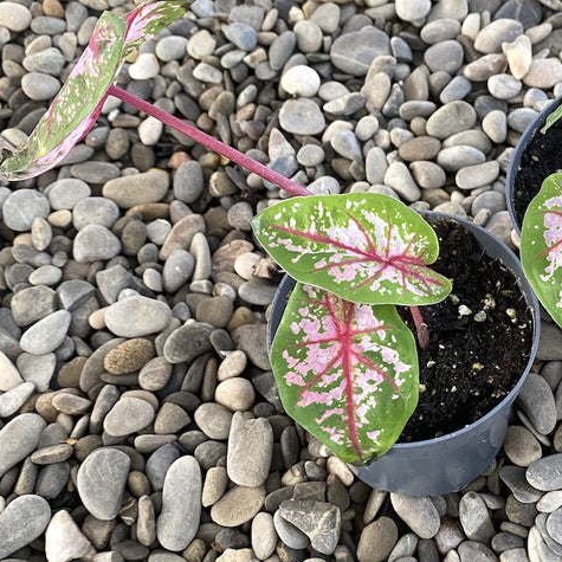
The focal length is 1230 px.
camera depth of the pot rim seen at column 528, row 296: 536 mm
the pot rim seen at column 528, row 296 width estimate: 120 mm
width (the gray stone seen at column 180, row 504): 17 mm
the gray stone seen at column 180, row 504 len: 44 mm
the gray stone seen at column 180, row 504 depth (from camera): 557 mm
est. distance the pot rim seen at column 528, row 296 to the gray stone seen at column 180, row 504: 185 mm
